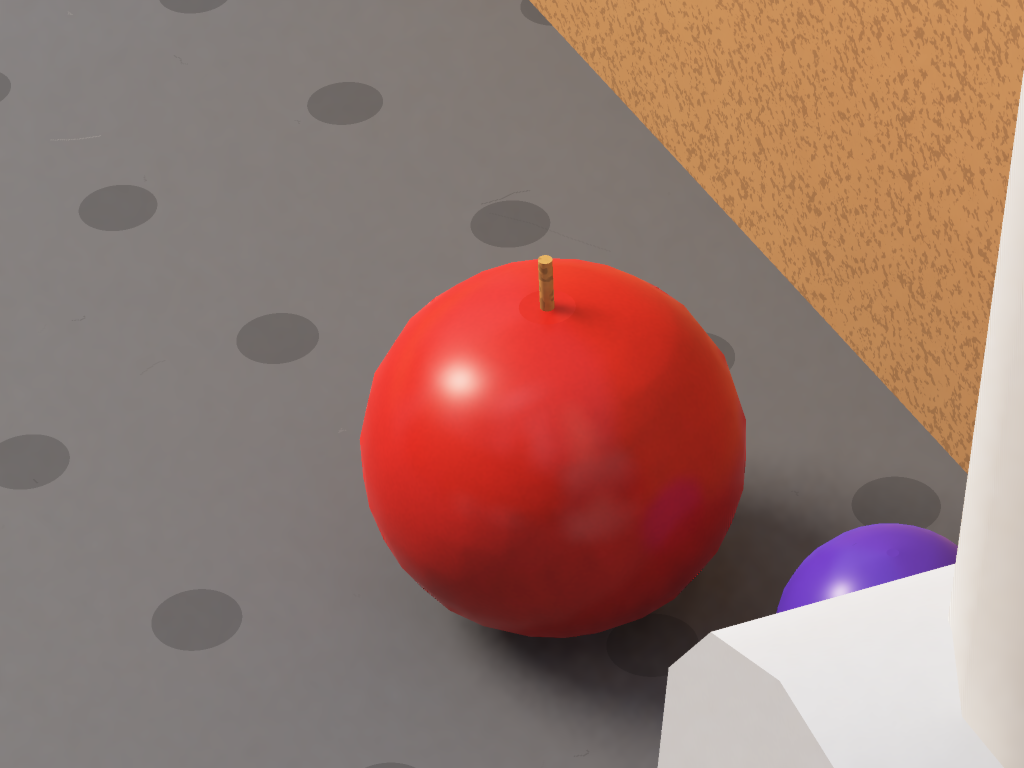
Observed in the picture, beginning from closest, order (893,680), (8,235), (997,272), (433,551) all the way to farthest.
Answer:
(997,272)
(893,680)
(433,551)
(8,235)

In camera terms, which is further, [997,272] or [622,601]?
[622,601]

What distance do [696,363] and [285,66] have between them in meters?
0.203

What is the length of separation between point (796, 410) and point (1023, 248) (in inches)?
13.13

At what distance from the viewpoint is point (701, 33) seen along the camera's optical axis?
723 millimetres

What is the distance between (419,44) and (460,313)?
0.188 metres

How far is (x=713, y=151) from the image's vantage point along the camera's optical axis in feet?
2.415

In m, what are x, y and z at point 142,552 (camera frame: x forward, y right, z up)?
(0.664, -0.069, -0.031)

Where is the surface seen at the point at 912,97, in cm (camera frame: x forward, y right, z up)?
(64.5, 7.2, 5.2)

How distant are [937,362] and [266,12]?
0.686 ft

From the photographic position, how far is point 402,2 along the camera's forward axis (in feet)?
2.651

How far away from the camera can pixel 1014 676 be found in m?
0.385

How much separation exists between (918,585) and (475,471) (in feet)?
0.588

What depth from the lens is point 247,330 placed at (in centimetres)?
71.6

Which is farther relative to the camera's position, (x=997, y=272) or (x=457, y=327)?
(x=457, y=327)

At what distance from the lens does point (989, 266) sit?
2.090ft

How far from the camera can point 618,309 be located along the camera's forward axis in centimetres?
61.5

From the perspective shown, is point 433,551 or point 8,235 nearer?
point 433,551

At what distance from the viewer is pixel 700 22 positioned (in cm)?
72.2

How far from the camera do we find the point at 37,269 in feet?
2.410

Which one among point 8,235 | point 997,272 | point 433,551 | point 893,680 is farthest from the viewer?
point 8,235

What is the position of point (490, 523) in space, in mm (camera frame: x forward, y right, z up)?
(604, -4, -24)
